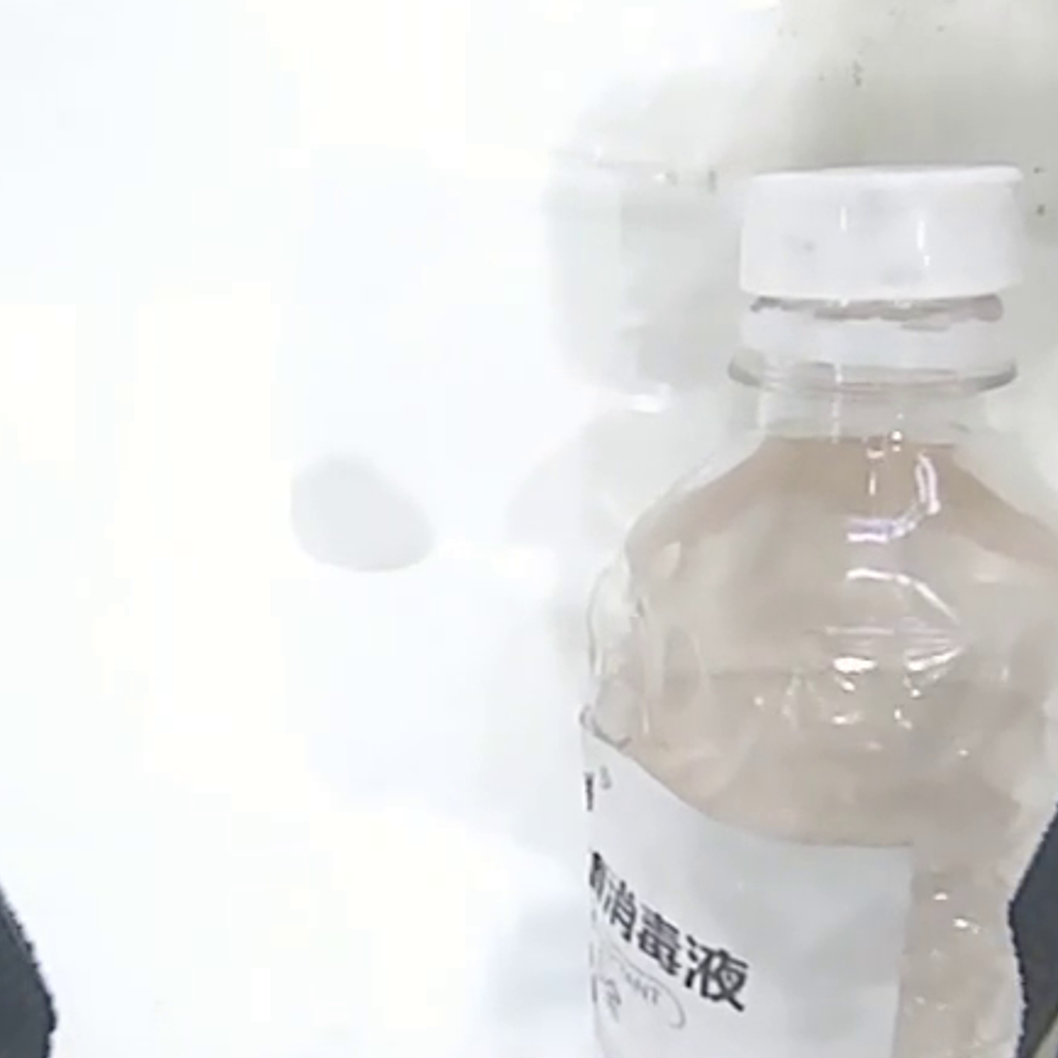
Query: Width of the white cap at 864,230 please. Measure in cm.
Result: 1.3cm
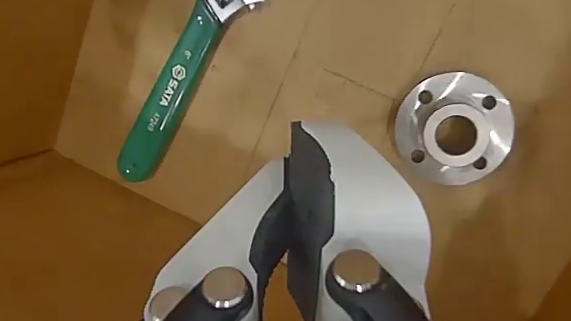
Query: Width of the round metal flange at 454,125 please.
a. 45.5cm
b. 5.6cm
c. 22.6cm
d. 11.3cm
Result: b. 5.6cm
